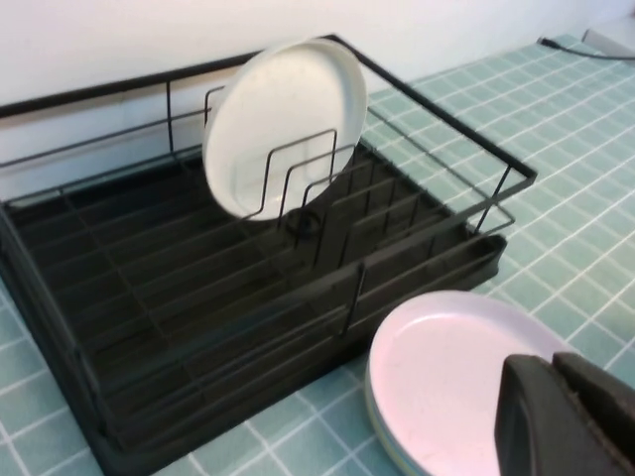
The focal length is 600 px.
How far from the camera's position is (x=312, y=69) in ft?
1.764

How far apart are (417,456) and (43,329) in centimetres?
29.8

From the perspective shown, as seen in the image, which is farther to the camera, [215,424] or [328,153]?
[328,153]

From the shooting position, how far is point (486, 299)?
54.3 centimetres

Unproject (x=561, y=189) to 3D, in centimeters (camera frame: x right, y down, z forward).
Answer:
(29.8, -6.7, 75.1)

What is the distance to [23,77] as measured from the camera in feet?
1.678

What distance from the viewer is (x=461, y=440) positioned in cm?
46.2

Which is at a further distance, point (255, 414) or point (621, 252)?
point (621, 252)

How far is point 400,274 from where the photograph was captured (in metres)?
0.580

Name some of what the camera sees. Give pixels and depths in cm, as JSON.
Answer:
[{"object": "plate", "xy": [446, 368], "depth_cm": 50.6}]

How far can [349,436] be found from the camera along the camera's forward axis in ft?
1.527

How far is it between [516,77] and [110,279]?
0.720 metres

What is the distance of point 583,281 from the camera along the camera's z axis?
2.077 ft

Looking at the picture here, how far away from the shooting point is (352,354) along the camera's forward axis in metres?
0.518

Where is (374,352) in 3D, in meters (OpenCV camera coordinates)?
(0.044, 0.087, 0.481)

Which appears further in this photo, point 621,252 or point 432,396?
point 621,252

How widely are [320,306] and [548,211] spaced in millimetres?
331

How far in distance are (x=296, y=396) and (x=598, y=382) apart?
403 millimetres
